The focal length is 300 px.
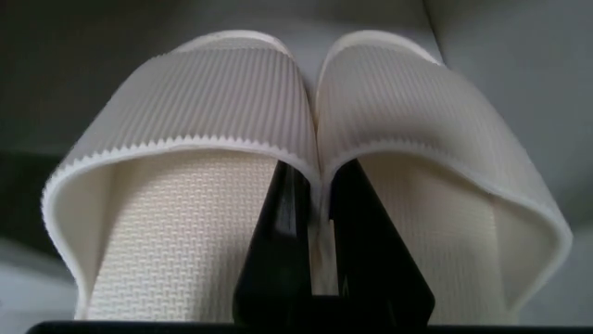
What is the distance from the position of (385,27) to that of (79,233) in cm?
25.1

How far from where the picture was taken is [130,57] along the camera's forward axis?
0.685ft

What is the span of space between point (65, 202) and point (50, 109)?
12.2cm

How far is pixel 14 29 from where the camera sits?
0.688 ft

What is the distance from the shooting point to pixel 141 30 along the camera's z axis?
0.730ft

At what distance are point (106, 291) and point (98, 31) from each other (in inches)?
7.68

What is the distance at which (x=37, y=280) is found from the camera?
164mm

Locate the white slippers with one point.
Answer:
[306, 139]

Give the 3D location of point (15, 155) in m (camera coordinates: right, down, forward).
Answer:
(-0.163, -0.006, 0.175)

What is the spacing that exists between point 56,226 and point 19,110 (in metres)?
0.14

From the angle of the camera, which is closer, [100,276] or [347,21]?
[100,276]

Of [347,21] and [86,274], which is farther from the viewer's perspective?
[347,21]

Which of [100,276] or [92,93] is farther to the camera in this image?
[92,93]

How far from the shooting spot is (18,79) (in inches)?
7.64

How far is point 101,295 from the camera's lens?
0.11 meters

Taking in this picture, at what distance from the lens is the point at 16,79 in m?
0.19

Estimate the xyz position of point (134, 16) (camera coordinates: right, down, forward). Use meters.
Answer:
(-0.121, -0.114, 0.228)

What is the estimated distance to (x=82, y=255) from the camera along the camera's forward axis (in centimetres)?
11.3
